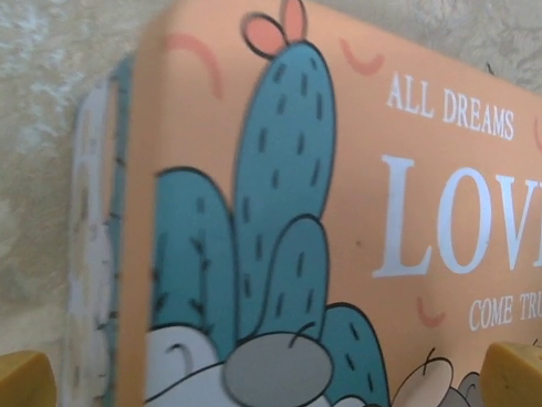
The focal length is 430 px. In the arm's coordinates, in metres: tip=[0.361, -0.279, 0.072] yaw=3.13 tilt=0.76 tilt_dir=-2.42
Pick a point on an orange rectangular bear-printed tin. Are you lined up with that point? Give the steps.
Orange rectangular bear-printed tin: at (321, 208)
Going straight down, the gripper lands at: (262, 365)
Error right in the image ≈ -0.002 m
Error up in the image ≈ 0.034 m
Image right, in the arm's axes = (cos(yaw), sin(yaw)) = (cos(3.13), sin(3.13)) = (-1.000, 0.012)
Image up, in the arm's axes = (-sin(yaw), cos(yaw)) = (-0.012, -1.000)
Move = error right * image right + error up * image up = -0.002 * (-1.000, 0.012) + 0.034 * (-0.012, -1.000) = (0.002, -0.034) m
New position = tip + move = (0.361, -0.279) + (0.002, -0.034) = (0.363, -0.313) m
Length of the move = sqrt(0.002^2 + (-0.034)^2) = 0.034 m
Lined up (within 0.02 m)? 0.034 >= 0.02, so no
